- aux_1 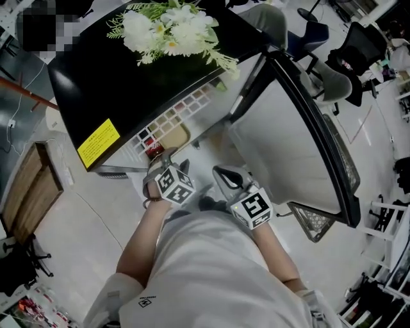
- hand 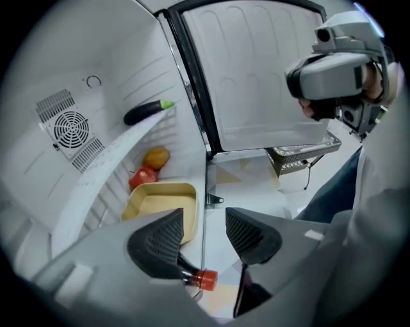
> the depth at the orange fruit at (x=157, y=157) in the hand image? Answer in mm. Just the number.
296
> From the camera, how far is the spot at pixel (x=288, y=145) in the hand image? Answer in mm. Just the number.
237
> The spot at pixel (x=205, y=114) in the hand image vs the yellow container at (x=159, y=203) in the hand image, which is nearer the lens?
yellow container at (x=159, y=203) in the hand image
